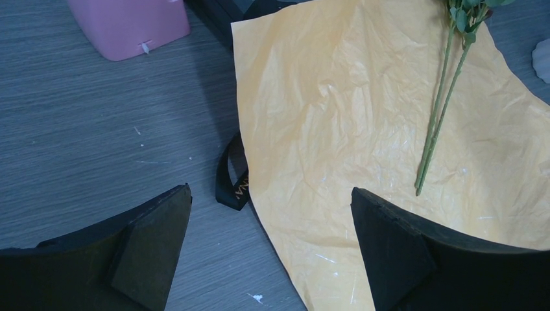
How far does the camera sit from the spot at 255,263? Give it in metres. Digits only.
0.346
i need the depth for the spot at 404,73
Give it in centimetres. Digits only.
43.2
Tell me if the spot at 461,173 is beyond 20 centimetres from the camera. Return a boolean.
True
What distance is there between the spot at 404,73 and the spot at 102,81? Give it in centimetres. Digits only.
41.7
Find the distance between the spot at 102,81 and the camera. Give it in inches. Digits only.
12.5
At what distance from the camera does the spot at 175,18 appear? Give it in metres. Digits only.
0.307
